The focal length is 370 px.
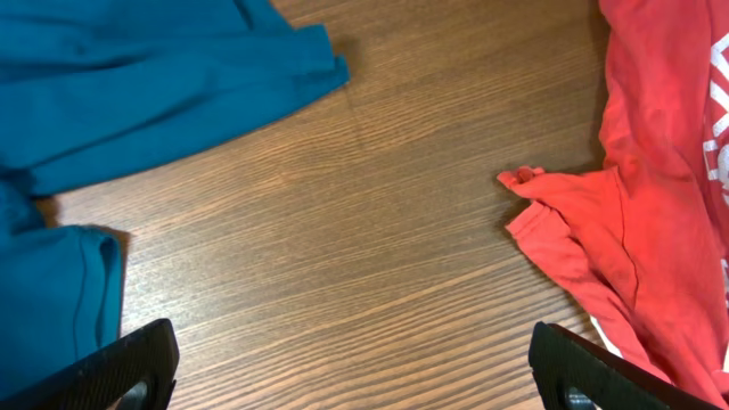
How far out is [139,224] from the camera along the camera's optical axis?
1.044 ft

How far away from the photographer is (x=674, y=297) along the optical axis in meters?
0.269

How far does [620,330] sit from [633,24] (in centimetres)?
24.5

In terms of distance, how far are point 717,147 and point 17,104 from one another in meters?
0.570

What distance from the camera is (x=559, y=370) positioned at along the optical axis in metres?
0.083

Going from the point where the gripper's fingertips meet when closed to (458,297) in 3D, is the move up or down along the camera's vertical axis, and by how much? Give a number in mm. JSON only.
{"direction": "down", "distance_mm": 41}

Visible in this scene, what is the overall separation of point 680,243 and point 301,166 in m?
0.298

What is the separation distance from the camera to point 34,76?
32.5 centimetres

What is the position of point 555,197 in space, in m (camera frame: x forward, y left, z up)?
(0.283, -0.150, 0.005)

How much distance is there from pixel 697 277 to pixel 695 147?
0.099 metres

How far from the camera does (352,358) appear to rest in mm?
295

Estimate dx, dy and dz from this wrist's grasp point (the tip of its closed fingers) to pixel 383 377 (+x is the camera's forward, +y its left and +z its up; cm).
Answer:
(19.8, -1.8, -10.3)

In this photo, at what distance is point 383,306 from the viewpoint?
11.79 inches

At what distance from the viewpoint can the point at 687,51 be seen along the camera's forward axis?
28.2 centimetres

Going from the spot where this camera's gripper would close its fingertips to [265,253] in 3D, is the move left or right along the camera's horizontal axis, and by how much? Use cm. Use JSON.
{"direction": "left", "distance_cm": 7.9}

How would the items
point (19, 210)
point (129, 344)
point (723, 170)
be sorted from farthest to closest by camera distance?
point (19, 210), point (723, 170), point (129, 344)

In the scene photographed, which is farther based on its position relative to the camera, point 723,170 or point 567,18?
point 567,18

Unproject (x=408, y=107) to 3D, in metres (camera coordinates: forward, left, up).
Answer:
(0.321, -0.041, 0.084)

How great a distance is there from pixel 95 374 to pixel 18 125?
364 mm

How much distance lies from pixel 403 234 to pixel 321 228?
0.225 ft

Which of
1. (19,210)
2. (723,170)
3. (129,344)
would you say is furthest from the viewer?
(19,210)

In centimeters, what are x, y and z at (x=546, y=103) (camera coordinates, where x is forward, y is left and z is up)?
(31.5, -15.9, 8.7)

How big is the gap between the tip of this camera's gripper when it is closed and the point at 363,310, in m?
0.211

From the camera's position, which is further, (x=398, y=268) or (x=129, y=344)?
(x=398, y=268)

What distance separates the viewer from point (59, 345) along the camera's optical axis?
0.998 ft

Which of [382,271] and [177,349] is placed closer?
[177,349]

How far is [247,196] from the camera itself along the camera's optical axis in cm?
31.7
